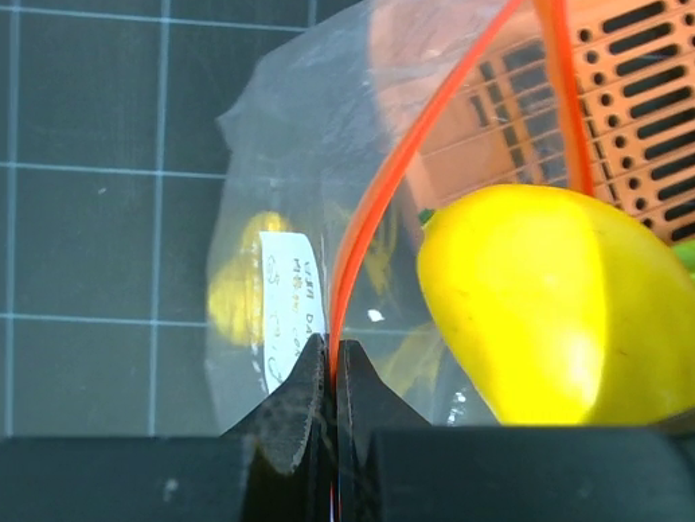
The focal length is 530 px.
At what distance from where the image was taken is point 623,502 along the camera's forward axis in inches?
1.22

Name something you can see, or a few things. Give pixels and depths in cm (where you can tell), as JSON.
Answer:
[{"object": "zipper", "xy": [340, 295]}, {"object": "zip-top bag", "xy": [278, 214], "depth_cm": 36.9}]

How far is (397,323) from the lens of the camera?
392 millimetres

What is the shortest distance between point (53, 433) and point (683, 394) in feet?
1.328

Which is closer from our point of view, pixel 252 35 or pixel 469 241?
pixel 469 241

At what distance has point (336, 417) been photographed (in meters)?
0.091

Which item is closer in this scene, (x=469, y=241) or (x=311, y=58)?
(x=469, y=241)

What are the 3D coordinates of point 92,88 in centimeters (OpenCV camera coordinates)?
(-18.0, -12.2, 37.5)

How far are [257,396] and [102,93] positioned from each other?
243 mm

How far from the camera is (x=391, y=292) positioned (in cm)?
39.0

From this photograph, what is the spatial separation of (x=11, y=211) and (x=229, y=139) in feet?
0.536

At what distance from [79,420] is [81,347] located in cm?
5.4

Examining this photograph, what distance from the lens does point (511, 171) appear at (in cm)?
37.4

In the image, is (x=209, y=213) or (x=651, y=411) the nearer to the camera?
(x=651, y=411)

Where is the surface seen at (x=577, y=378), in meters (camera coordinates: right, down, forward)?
(0.053, 0.027, 0.119)

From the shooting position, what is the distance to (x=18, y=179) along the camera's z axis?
14.71 inches

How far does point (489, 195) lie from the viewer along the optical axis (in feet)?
0.451

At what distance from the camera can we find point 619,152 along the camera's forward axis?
380mm
